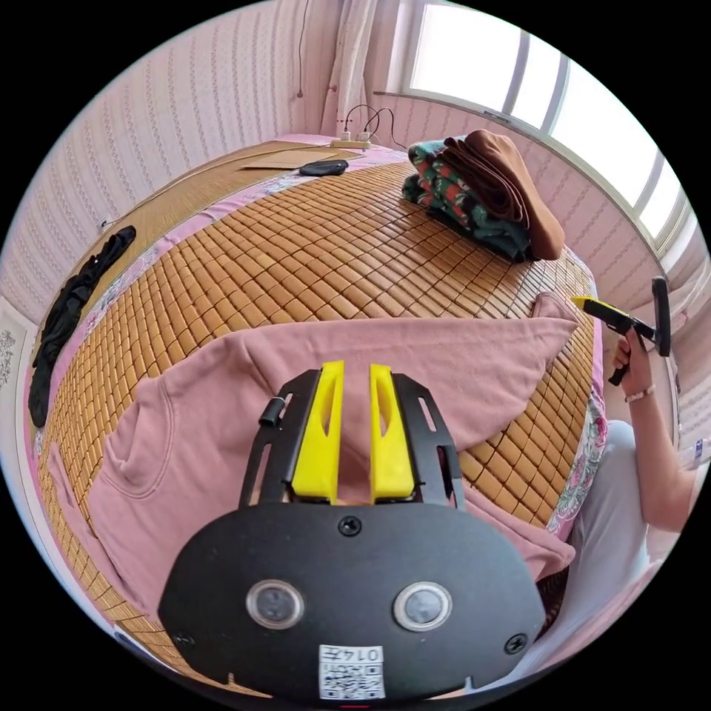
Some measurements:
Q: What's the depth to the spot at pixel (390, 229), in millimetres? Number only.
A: 347
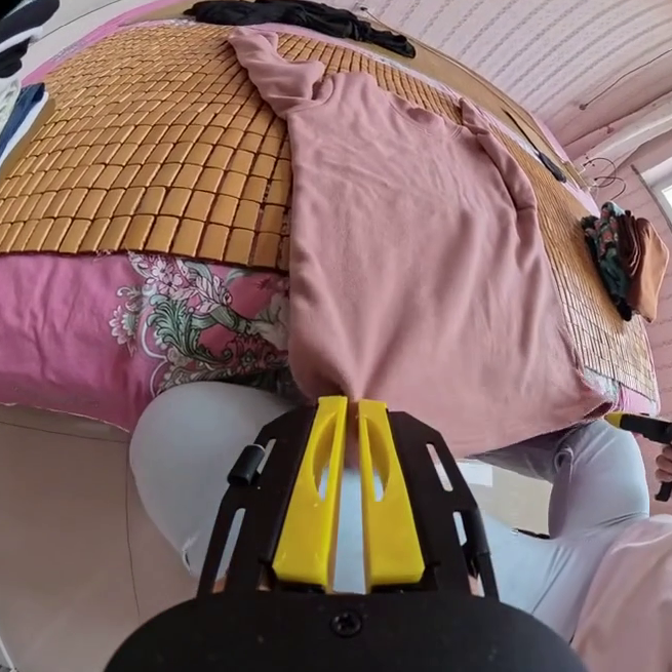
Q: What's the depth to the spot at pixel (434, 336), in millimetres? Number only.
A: 291
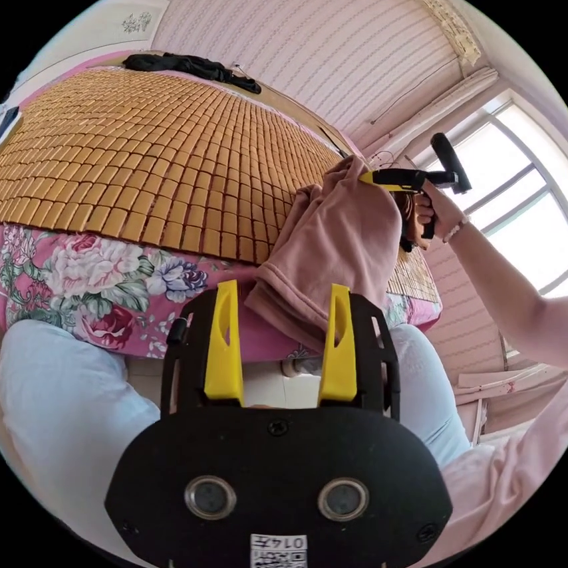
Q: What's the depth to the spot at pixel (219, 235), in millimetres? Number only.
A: 239
